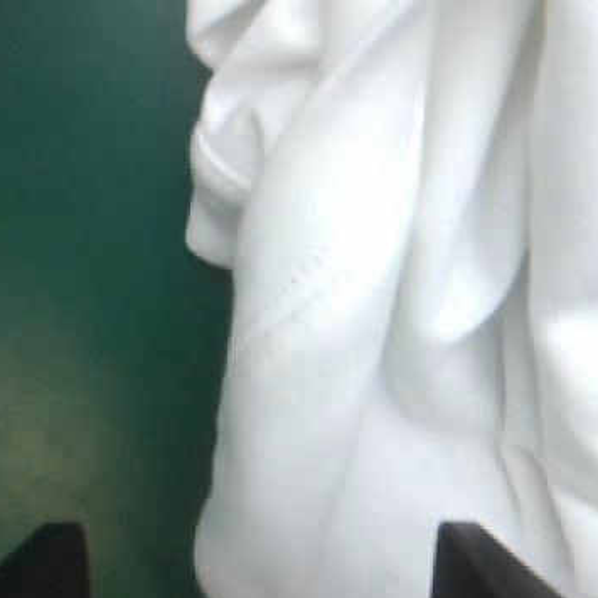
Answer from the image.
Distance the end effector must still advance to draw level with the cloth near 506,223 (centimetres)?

3.5 cm.

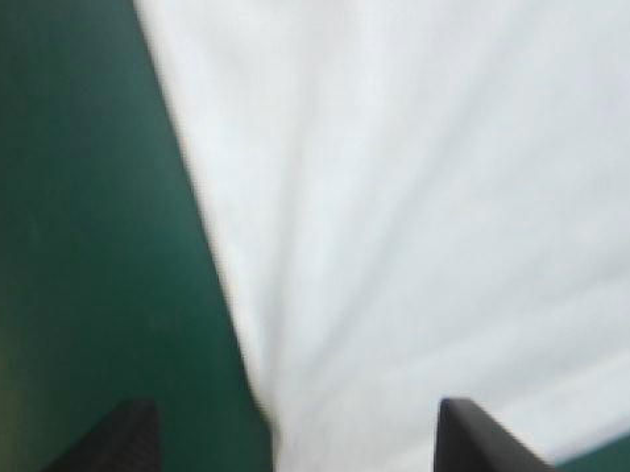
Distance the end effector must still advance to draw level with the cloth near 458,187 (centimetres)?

12.2 cm.

